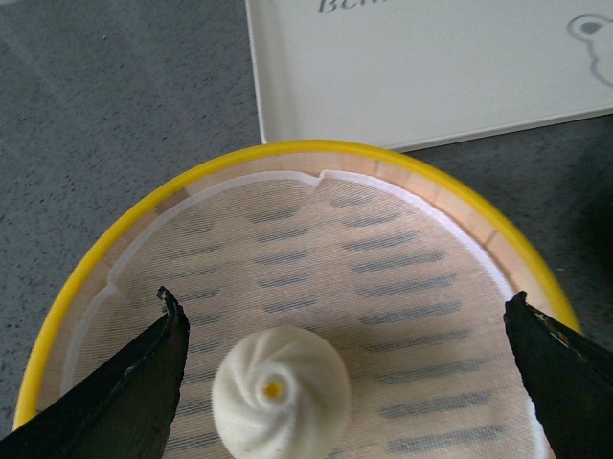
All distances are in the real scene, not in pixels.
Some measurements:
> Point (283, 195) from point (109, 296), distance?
10.4 centimetres
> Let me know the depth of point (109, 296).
18.8 centimetres
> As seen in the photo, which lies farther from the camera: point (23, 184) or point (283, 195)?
Point (23, 184)
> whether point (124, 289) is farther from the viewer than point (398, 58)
No
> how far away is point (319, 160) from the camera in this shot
20.2 centimetres
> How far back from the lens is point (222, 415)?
14.7 centimetres
